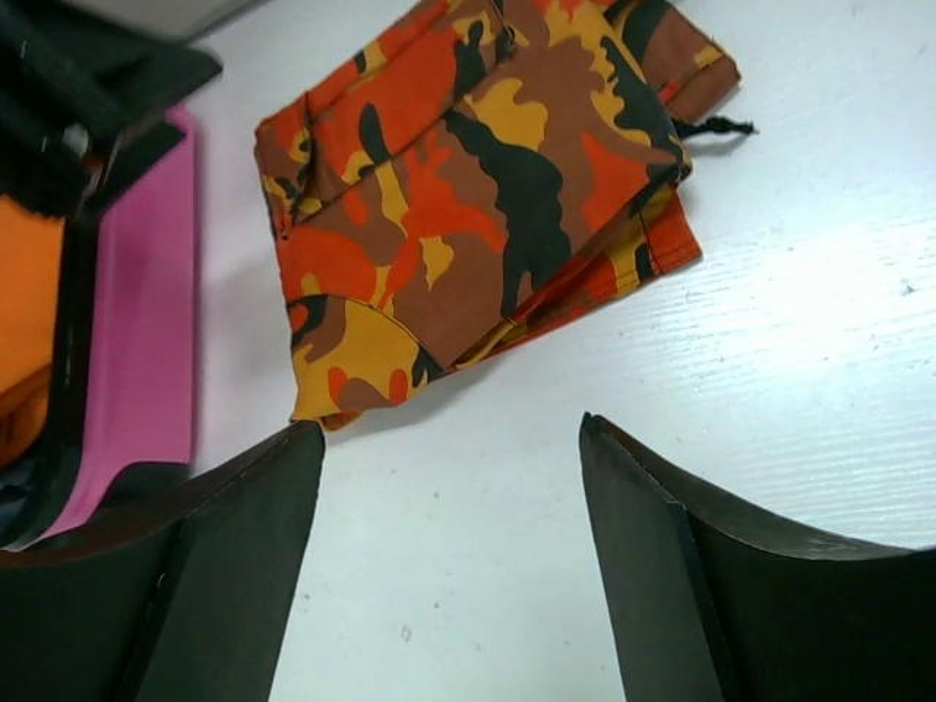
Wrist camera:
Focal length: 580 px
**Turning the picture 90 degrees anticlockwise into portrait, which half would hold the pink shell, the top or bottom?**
bottom

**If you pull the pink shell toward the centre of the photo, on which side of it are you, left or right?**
right

